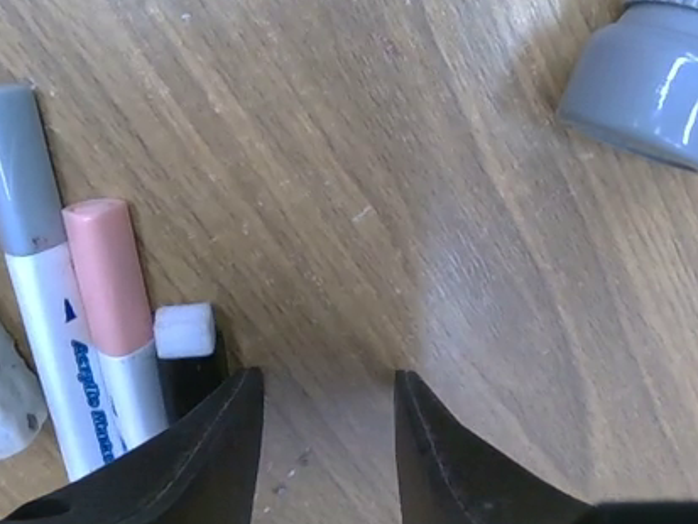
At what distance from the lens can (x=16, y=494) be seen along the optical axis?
156mm

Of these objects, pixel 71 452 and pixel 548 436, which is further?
pixel 548 436

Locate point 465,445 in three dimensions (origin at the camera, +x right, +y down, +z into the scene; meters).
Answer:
(0.017, 0.027, 0.096)

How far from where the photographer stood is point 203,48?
0.420 feet

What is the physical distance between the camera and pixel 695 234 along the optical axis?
0.15 m

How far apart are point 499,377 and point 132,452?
9.2cm

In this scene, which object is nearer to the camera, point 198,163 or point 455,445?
point 455,445

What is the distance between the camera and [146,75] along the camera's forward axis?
0.422ft

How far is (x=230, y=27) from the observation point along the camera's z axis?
12.7cm

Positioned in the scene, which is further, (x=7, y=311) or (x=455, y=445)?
(x=7, y=311)

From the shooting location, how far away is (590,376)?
0.16m

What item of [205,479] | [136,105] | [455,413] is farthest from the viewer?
[455,413]

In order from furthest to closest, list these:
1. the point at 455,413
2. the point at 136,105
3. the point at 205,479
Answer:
the point at 455,413 → the point at 136,105 → the point at 205,479

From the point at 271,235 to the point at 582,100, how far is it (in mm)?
66

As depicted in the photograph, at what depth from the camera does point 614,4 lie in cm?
13.1

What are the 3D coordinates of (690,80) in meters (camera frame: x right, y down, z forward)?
(0.055, -0.029, 0.107)

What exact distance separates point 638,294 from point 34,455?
0.480 ft

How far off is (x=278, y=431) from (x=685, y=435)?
10.4 cm

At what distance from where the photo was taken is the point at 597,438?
165mm

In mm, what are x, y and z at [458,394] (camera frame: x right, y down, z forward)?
(26, 32, 157)

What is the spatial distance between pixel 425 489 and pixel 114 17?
0.10 metres

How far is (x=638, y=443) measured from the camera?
0.17 m
